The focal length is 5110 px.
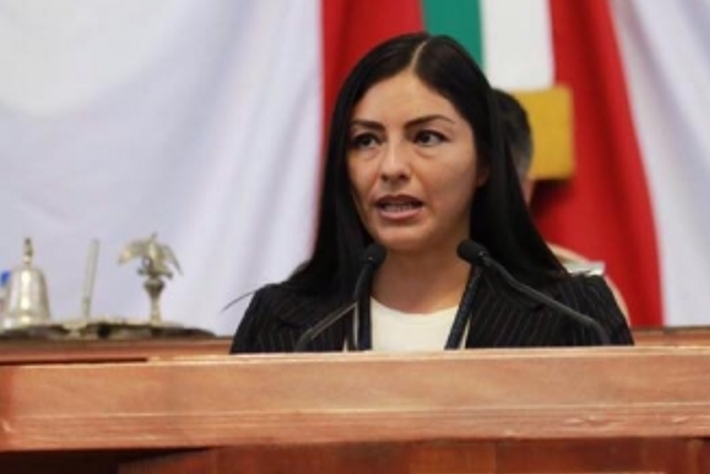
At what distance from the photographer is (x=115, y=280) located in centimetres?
1143

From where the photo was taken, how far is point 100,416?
4325 millimetres

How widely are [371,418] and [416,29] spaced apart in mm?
7261

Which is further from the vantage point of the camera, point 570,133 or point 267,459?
point 570,133

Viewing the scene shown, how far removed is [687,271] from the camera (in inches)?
447

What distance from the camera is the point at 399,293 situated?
600 centimetres

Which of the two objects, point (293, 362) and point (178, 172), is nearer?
point (293, 362)

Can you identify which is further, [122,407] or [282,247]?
[282,247]

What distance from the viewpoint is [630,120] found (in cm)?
1141

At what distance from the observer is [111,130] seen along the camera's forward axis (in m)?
11.5

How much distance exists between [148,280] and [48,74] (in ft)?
6.45

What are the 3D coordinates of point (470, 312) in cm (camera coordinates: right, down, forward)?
(13, 9, 584)

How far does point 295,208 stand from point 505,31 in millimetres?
616

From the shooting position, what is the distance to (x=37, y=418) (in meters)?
4.33

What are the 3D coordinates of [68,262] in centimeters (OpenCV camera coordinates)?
(-64, 6, 1145)

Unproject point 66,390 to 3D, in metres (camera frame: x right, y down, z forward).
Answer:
(-0.24, 0.13, 4.33)

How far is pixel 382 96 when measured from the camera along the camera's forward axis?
19.8 feet

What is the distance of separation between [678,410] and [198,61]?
7.32 metres

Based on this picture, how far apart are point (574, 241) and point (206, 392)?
710cm

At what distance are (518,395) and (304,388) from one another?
0.18 metres

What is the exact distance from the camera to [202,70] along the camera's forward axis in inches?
455
